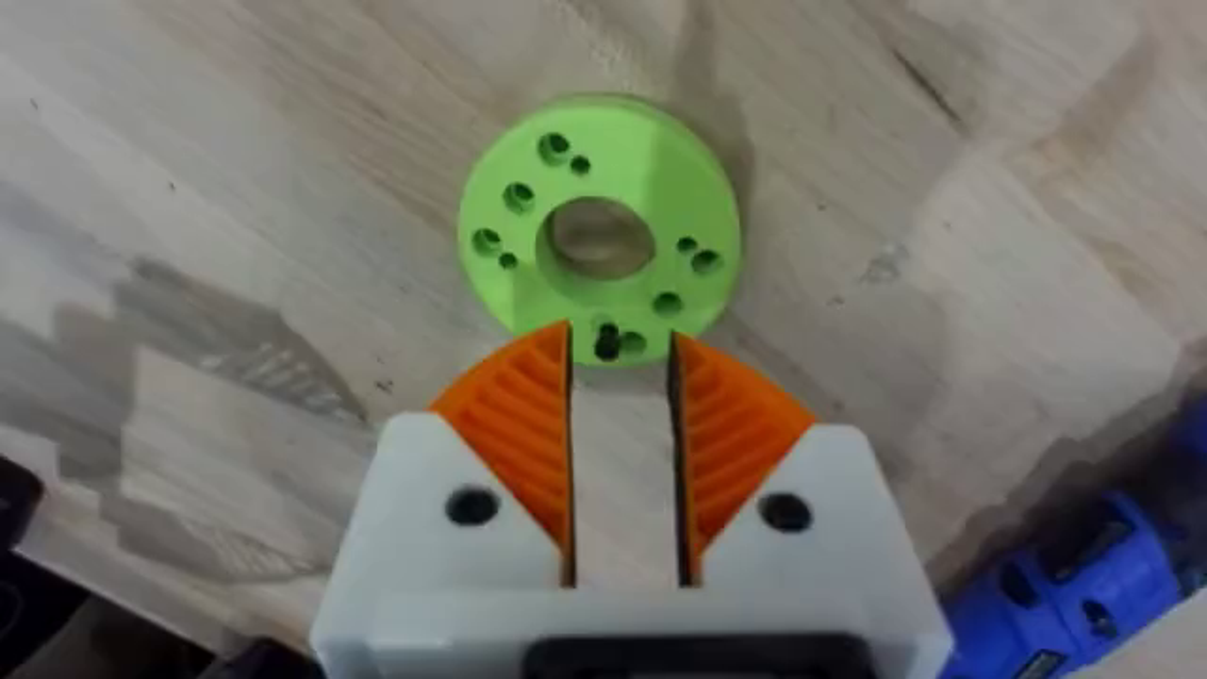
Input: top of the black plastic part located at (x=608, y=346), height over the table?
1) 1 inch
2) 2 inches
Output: 1) 1 inch
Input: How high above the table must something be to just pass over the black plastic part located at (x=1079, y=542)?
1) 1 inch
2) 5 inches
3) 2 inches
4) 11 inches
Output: 1) 1 inch
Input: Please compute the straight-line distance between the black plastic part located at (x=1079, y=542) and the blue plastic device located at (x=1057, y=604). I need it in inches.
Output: 1 inch
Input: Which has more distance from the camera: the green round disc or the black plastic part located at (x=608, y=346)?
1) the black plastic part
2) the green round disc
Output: 1) the black plastic part
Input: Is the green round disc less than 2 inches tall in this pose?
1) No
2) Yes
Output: 2) Yes
